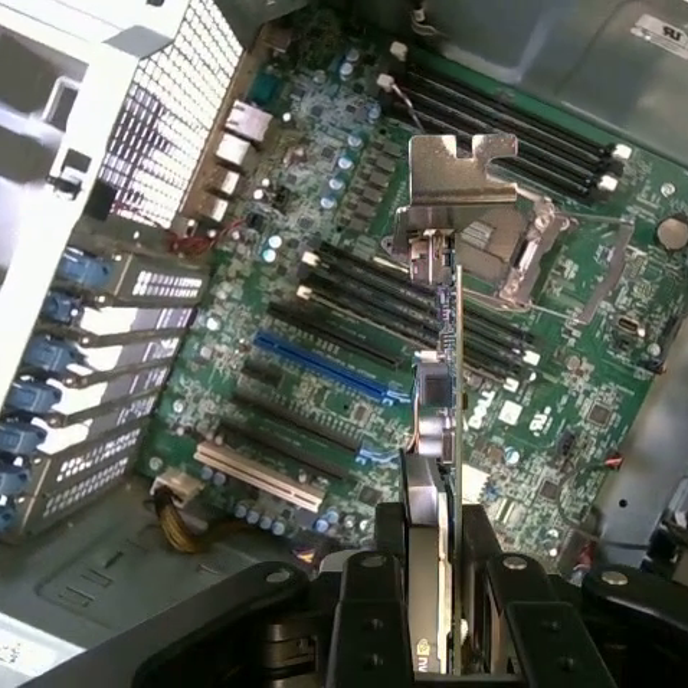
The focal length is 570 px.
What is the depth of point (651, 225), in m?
0.351
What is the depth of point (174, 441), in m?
0.371
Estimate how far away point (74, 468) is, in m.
0.289
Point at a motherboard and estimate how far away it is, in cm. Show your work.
Pixel: (284, 410)
Endpoints: (222, 237), (635, 417)
Apparent size = √((635 − 222)² + (417 − 237)²) = 451 px
True size ≈ 28.6 cm
Depth = focal length × true size / apparent size = 570 × 28.6 / 451 = 36.1 cm
